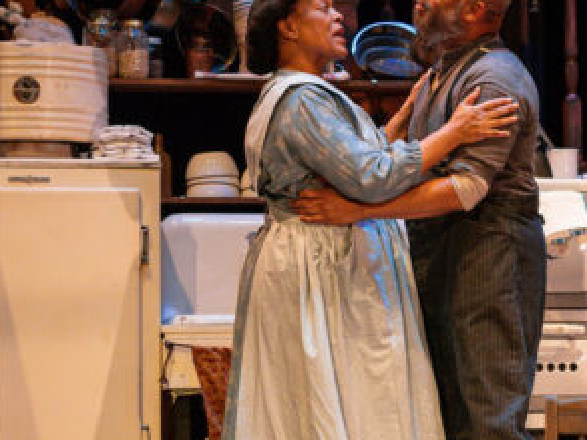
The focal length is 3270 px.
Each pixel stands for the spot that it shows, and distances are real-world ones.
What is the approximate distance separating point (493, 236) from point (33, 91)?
1907mm

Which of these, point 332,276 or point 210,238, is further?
point 210,238

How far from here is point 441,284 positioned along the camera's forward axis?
9.19 meters

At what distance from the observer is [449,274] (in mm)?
9061

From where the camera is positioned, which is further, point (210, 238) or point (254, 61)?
point (210, 238)

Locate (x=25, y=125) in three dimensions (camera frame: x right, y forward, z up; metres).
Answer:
(-0.83, 10.15, 0.29)

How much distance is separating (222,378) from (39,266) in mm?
702

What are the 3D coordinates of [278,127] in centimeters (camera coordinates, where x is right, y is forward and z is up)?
(-4, 884, 25)

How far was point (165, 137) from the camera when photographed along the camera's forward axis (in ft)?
39.2

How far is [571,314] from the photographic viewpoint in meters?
10.5

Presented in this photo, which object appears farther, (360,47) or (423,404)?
(360,47)

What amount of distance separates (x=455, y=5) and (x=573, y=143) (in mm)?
2402

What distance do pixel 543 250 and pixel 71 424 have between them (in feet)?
5.27

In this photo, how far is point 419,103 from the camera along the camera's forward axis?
9555 mm

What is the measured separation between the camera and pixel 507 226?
8.93 m

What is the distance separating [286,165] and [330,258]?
0.91 ft

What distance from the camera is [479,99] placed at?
353 inches

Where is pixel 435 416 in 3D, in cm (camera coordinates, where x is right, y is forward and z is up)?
(39, 888, -54)

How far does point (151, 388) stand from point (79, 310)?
322mm

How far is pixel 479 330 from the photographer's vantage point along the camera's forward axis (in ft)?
29.0

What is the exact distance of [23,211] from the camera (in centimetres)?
984
